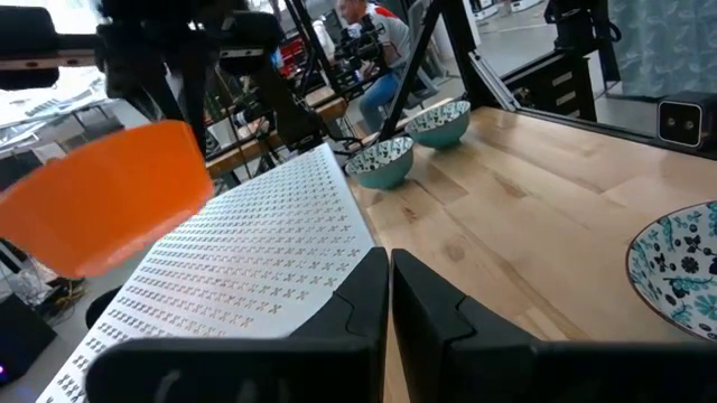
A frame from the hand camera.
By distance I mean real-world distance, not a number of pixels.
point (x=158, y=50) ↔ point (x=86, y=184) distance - 11.9 cm
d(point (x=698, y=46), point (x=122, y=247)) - 293.0 cm
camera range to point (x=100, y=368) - 3.4 cm
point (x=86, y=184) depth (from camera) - 17.2 cm
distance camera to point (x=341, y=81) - 188.9 cm
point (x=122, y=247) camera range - 18.6 cm
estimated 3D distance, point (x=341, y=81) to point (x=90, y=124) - 387.4 cm
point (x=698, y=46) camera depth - 205.9 cm
